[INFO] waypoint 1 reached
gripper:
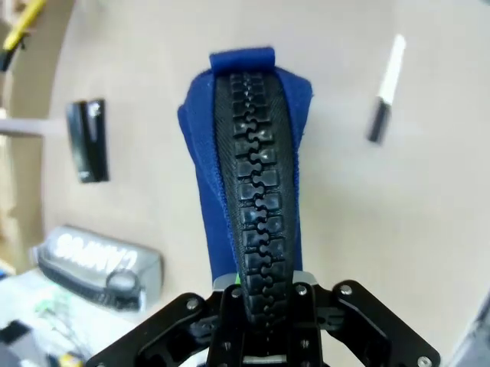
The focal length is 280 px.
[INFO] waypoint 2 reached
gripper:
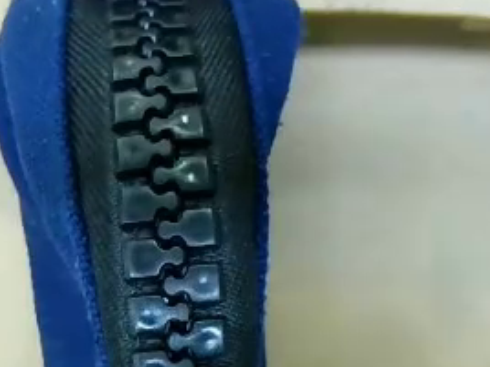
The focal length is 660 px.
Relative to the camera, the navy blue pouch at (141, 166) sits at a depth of 9 cm.
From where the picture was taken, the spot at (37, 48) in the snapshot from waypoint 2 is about 10 cm away.
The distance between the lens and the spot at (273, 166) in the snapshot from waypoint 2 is 27 cm.
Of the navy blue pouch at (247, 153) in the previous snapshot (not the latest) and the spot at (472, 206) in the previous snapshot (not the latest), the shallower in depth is the navy blue pouch at (247, 153) in the previous snapshot (not the latest).
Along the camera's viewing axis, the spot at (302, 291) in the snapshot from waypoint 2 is 27 cm out.
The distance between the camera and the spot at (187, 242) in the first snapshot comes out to 35 cm.
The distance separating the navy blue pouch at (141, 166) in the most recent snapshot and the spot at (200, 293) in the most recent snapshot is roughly 2 cm.
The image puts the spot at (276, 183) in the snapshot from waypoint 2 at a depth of 27 cm.
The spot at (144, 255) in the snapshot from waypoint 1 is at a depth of 35 cm.
